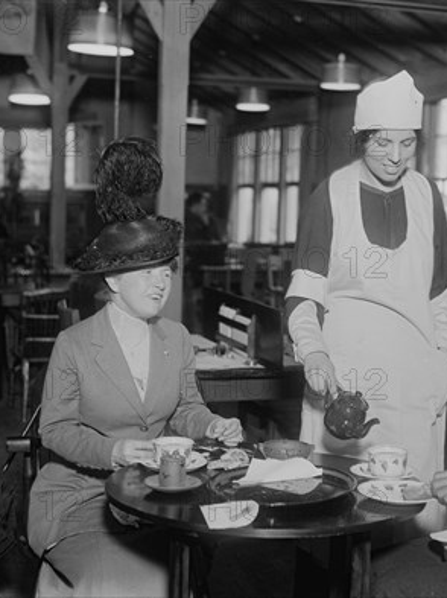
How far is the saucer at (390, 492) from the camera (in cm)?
258.4
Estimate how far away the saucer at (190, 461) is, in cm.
267.4
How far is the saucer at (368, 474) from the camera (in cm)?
271.9
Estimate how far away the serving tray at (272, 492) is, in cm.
255.3
